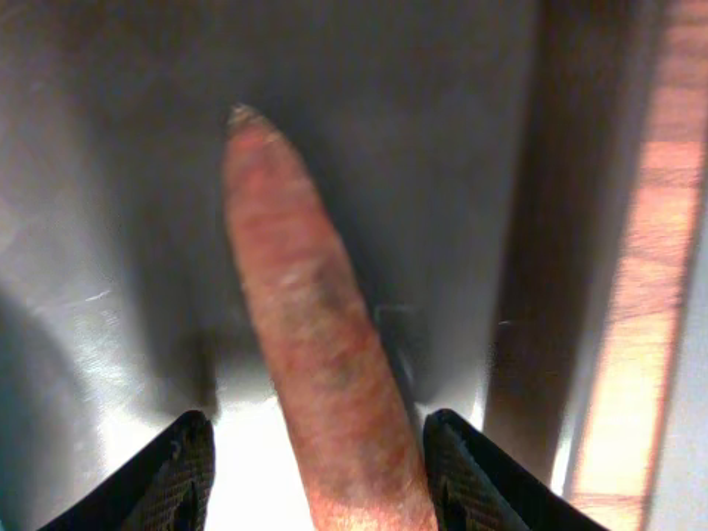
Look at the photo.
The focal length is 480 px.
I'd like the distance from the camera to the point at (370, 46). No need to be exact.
about 85 millimeters
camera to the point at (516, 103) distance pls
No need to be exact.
about 91 millimeters
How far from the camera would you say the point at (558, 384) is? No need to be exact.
about 97 millimeters
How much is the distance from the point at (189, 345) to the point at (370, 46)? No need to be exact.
about 66 millimeters
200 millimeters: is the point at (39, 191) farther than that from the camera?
no
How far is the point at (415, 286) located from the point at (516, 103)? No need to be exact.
about 39 millimeters
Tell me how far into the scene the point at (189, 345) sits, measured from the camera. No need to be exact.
about 95 millimeters
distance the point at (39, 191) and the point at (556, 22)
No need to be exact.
about 97 millimeters
